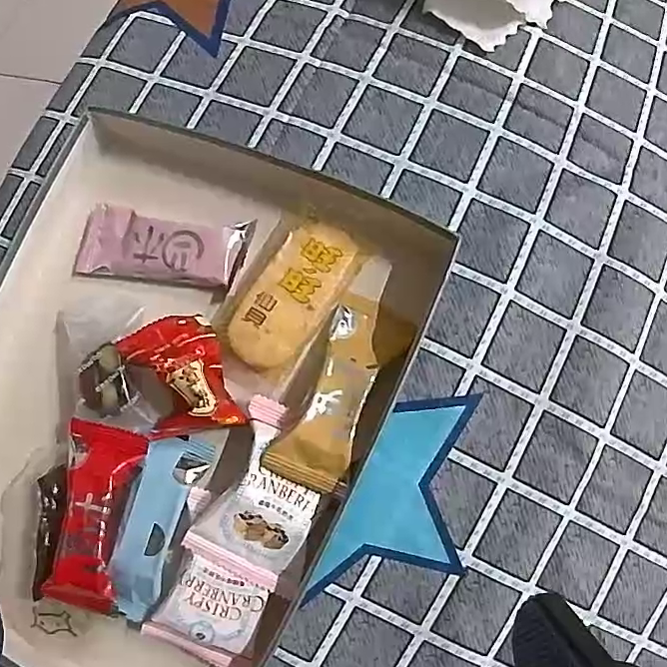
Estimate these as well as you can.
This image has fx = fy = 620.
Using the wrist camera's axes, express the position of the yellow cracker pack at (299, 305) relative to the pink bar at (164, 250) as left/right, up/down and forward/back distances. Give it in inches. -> 2.5 inches right, 1.2 inches down and 0.6 inches back
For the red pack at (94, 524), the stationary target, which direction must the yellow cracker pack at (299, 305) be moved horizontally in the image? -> left
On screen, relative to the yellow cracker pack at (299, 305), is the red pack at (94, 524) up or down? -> down
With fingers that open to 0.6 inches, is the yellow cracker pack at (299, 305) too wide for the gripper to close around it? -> yes
